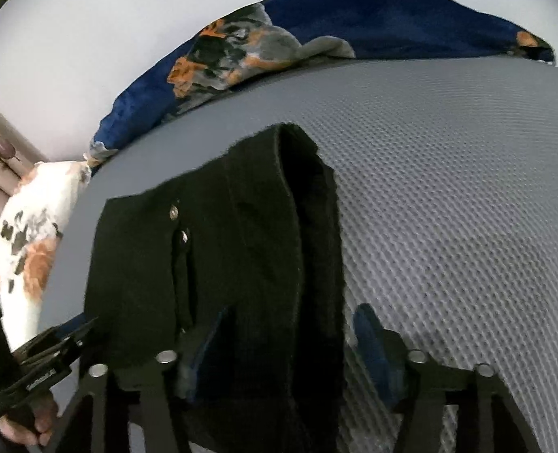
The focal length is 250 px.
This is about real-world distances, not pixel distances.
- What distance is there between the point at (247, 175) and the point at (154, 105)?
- About 0.384 meters.
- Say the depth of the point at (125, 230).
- About 0.200 meters.
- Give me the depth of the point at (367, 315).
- About 0.098 meters.
